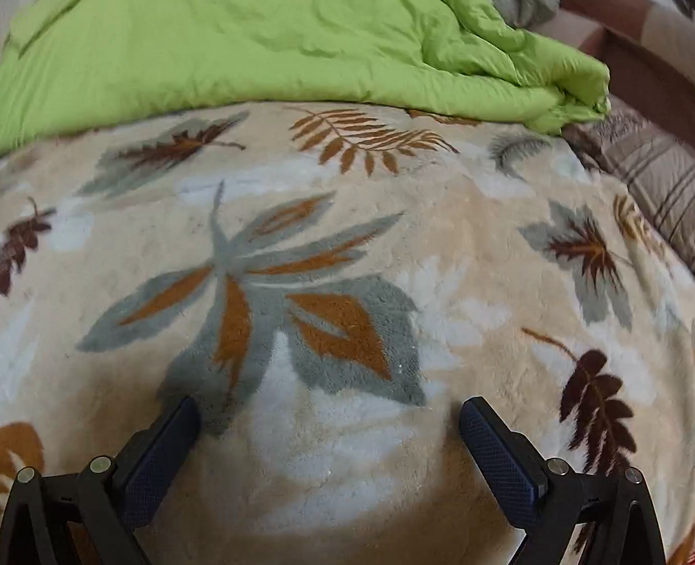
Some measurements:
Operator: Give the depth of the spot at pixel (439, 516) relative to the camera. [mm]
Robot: About 80 mm from the camera.
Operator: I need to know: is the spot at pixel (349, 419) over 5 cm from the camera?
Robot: yep
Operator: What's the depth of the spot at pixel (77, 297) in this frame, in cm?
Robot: Depth: 11.9 cm.
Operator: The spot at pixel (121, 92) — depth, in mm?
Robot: Looks like 242 mm.
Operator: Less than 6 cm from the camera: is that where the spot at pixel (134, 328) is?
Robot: nope
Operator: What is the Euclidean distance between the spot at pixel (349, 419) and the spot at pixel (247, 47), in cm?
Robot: Close to 41.8 cm.
